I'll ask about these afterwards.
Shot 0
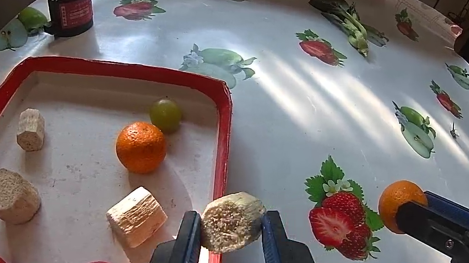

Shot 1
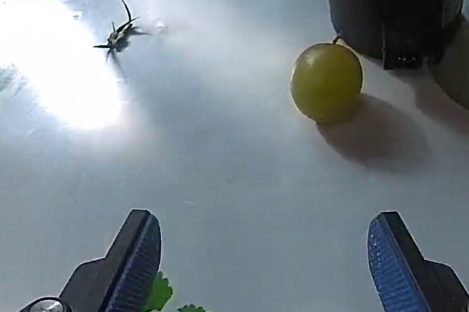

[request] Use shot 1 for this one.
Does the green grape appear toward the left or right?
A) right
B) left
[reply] A)
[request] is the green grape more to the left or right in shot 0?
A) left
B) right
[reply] A)
